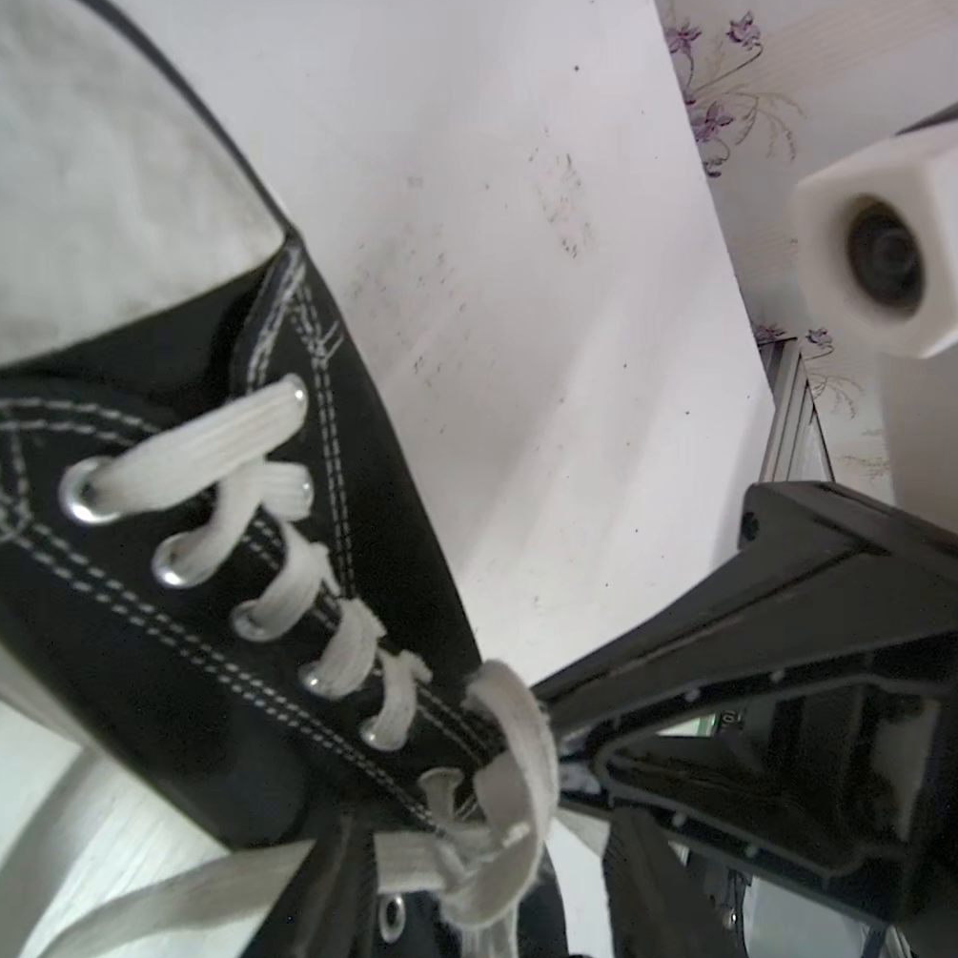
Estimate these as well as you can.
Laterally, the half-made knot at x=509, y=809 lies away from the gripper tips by 0.1 inches to the right.
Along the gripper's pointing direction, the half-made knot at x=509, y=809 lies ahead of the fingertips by 0.8 inches.
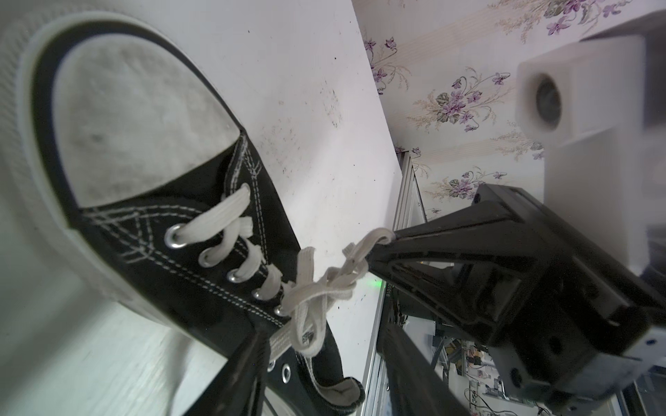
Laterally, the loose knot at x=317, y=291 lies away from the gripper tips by 0.2 inches to the left.
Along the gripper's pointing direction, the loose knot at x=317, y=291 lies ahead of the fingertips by 0.7 inches.
